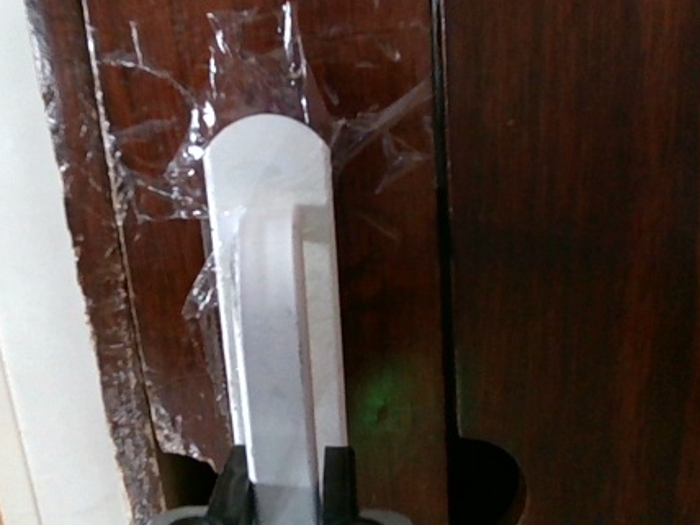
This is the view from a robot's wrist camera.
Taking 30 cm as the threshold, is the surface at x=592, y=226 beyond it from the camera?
no
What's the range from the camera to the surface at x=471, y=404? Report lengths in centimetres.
17.7
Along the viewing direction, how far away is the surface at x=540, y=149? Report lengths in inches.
6.1
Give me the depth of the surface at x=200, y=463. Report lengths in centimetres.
18.3
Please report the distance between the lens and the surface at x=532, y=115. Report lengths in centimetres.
15.3
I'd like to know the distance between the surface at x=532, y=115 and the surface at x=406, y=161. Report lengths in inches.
1.3
